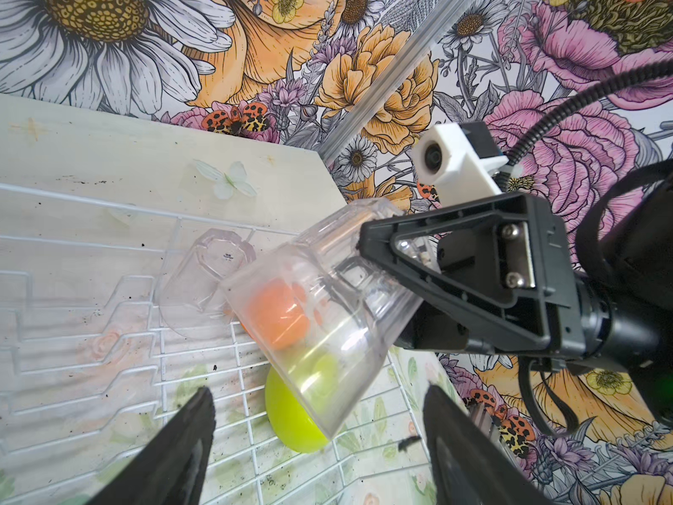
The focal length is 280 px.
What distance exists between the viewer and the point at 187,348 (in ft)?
1.058

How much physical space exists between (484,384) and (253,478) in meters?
0.593

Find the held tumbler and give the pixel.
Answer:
(311, 333)

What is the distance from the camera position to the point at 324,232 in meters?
0.142

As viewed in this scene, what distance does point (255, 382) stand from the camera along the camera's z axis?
0.358 m

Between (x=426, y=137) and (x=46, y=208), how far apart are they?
0.394m

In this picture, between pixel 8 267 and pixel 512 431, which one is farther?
pixel 512 431

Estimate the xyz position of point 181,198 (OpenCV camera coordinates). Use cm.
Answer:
(-23.6, -7.7, 41.5)

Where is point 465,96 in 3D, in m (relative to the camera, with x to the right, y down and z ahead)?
(0.283, -0.323, 0.631)

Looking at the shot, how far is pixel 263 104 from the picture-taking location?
0.581 meters

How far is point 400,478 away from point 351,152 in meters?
0.700

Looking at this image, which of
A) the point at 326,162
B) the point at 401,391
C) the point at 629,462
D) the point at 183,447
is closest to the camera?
the point at 183,447

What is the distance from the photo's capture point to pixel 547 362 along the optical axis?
0.552 feet

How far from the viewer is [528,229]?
0.457 ft

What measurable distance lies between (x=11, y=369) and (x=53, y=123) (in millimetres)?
288

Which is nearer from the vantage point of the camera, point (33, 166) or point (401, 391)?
point (33, 166)

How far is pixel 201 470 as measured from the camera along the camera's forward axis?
0.084 metres

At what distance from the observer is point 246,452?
0.310 m
